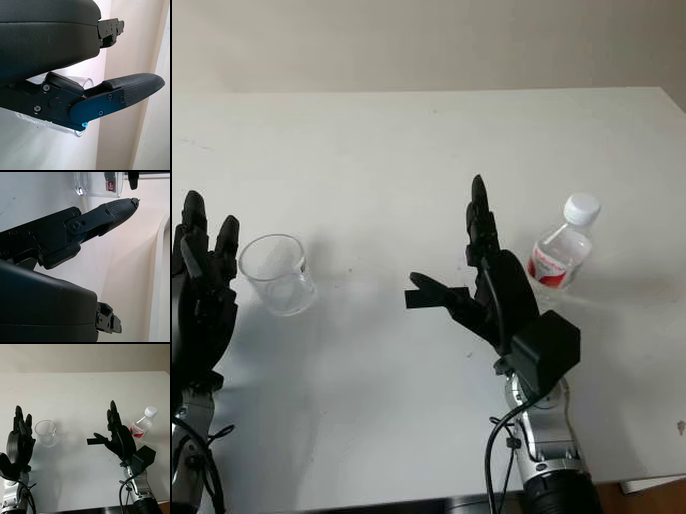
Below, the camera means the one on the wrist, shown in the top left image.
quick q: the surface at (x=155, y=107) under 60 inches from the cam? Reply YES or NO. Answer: YES.
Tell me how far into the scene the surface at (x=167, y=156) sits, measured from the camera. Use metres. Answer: About 0.745 metres.
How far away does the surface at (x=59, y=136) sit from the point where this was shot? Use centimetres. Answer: About 27.8 centimetres.
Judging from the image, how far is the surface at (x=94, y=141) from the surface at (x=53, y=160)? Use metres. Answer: About 0.339 metres.
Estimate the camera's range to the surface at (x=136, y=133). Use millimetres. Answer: About 758 millimetres.
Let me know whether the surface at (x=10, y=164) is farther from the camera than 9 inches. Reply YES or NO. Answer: NO.
